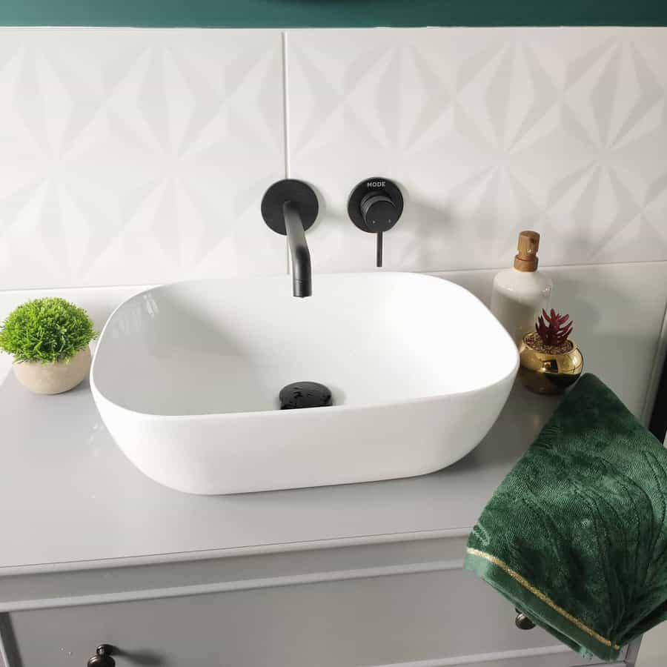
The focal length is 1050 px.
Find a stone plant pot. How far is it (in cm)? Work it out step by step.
Position in the image: (53, 373)
Edges: (16, 379), (90, 367)
Span in the image = √((90 − 16)² + (379 − 367)²) = 75 px
Real span ≈ 8.9 cm
Distance from the camera = focal length × real span ÷ span in the image = 1050 × 8.9 ÷ 75 = 124.6 cm
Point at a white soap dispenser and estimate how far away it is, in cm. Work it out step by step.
Position in the image: (521, 290)
Edges: (516, 344), (531, 232)
Span in the image = √((531 − 516)² + (344 − 232)²) = 113 px
Real span ≈ 14.4 cm
Distance from the camera = focal length × real span ÷ span in the image = 1050 × 14.4 ÷ 113 = 133.8 cm
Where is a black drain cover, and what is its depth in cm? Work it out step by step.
Position in the image: (304, 396)
Edges: (279, 397), (330, 394)
Span in the image = √((330 − 279)² + (397 − 394)²) = 51 px
Real span ≈ 6.1 cm
Distance from the camera = focal length × real span ÷ span in the image = 1050 × 6.1 ÷ 51 = 125.6 cm
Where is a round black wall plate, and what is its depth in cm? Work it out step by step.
Position in the image: (293, 196)
Edges: (261, 210), (316, 197)
Span in the image = √((316 − 261)² + (210 − 197)²) = 57 px
Real span ≈ 7.1 cm
Distance from the camera = focal length × real span ÷ span in the image = 1050 × 7.1 ÷ 57 = 130.8 cm
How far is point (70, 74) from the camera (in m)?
1.240
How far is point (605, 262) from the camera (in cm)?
142.6
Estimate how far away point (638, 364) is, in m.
1.498
